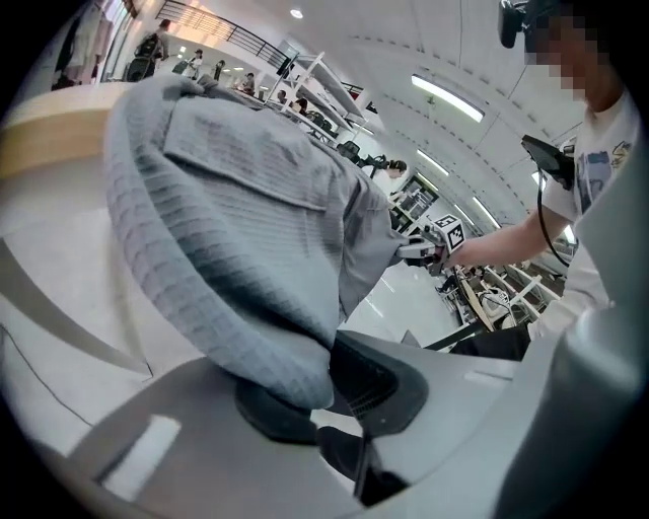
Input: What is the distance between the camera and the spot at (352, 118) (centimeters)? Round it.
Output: 292
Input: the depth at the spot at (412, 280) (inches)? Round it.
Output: 101
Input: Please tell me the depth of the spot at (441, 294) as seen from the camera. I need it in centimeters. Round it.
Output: 319
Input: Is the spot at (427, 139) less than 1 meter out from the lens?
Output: No.
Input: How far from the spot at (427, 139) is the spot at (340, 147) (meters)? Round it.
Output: 3.04
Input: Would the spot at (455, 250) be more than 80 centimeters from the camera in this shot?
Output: No.
